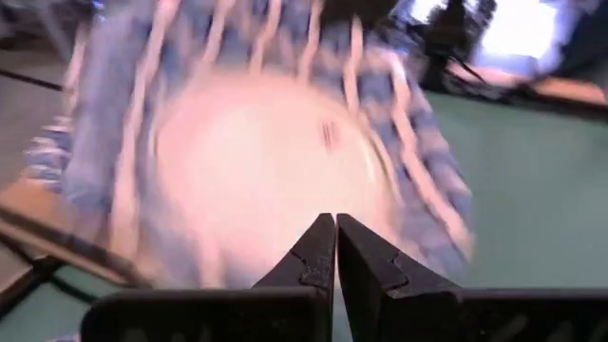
### What distance is the spot at pixel (445, 41) from the camera at?
[a] 172 mm
[b] 260 mm
[c] 597 mm
[d] 394 mm
[c]

### the depth at the spot at pixel (469, 284)?
[a] 660 mm
[b] 383 mm
[b]

### Does the spot at pixel (439, 69) appear closer to the camera than the spot at pixel (552, 234) in this picture?
[a] Yes
[b] No
[b]

### Let me know the depth of the spot at pixel (536, 104).
[a] 248 mm
[b] 680 mm
[c] 410 mm
[b]

### I'd like the distance from the camera to the spot at pixel (15, 52).
[a] 2665 mm
[b] 1034 mm
[c] 4278 mm
[d] 1660 mm
[a]

### How far away from the viewer does the spot at pixel (445, 109) sit?
[a] 665 mm
[b] 1001 mm
[c] 1506 mm
[a]

### How far apart, point to point, are the spot at pixel (445, 109) and the spot at pixel (445, 41)?
[a] 141 mm
[b] 99 mm
[a]

